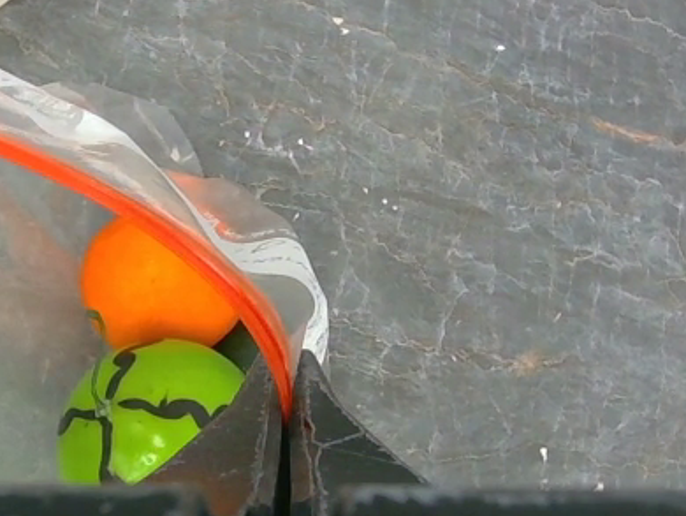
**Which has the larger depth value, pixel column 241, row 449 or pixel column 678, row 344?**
pixel column 678, row 344

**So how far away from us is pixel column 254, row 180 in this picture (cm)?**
38.3

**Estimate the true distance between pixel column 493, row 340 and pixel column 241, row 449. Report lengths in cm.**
35.3

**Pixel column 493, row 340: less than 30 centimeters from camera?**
No.

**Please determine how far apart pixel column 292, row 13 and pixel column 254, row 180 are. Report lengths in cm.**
10.3

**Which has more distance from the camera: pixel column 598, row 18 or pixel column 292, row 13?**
pixel column 598, row 18

